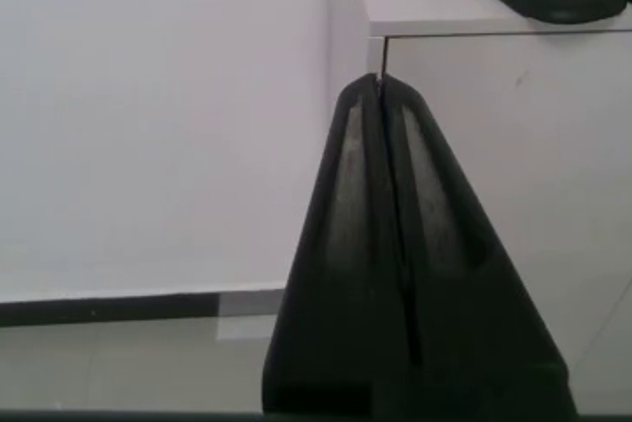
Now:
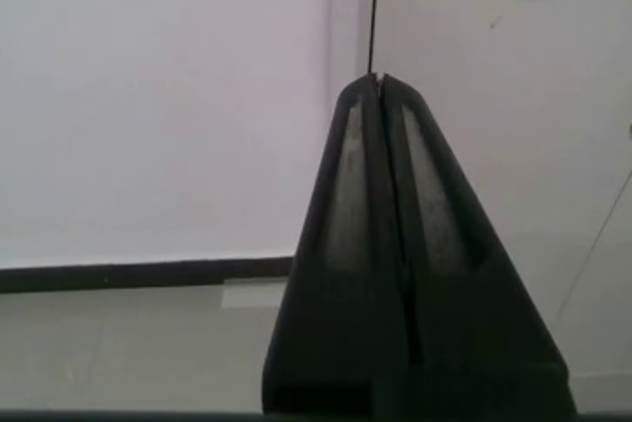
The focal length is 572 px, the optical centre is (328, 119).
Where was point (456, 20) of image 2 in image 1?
[477, 76]
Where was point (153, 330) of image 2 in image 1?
[143, 367]
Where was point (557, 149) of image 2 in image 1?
[584, 207]
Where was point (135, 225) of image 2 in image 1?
[124, 258]
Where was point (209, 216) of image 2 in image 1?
[202, 249]
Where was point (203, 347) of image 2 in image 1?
[197, 386]
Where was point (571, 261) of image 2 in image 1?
[593, 316]
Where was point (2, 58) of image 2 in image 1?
out of view
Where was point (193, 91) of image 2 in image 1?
[183, 124]
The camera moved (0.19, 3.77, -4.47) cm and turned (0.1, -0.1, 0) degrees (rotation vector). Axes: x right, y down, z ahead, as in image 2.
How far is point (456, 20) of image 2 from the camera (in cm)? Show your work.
Match in image 1: (477, 76)
Lens distortion: small
With the camera's turn undone = (477, 76) rotated by (-0.1, 0.1, 0) degrees = (478, 77)
Shift in y = 77 - 20 = 57 px
Pixels from centre = 77 - 119 = -42 px
Depth = (focal length · move down - pixels from centre · move ahead) / shift = (572 · 3.77 - (-42) · (-4.47)) / 57 = (2156.44 - 187.74) / 57 = 1968.7 / 57 = 34.5 cm
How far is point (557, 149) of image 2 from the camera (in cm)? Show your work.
Match in image 1: (584, 207)
Lens distortion: small
With the camera's turn undone = (584, 207) rotated by (-0.1, 0.1, 0) degrees = (585, 208)
Shift in y = 208 - 149 = 59 px
Pixels from centre = 208 - 119 = 89 px
Depth = (focal length · move down - pixels from centre · move ahead) / shift = (572 · 3.77 - 89 · (-4.47)) / 59 = (2156.44 - (-397.83)) / 59 = 2554.27 / 59 = 43.3 cm
